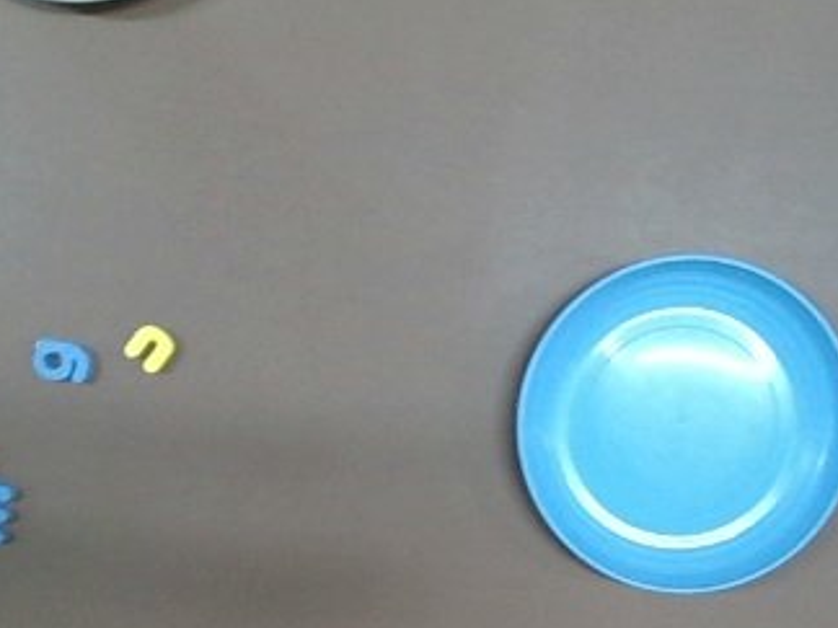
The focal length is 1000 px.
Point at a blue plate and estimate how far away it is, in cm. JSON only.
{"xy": [689, 404], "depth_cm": 59.7}
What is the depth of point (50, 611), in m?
0.618
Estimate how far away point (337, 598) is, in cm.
61.6
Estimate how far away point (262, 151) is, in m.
0.585
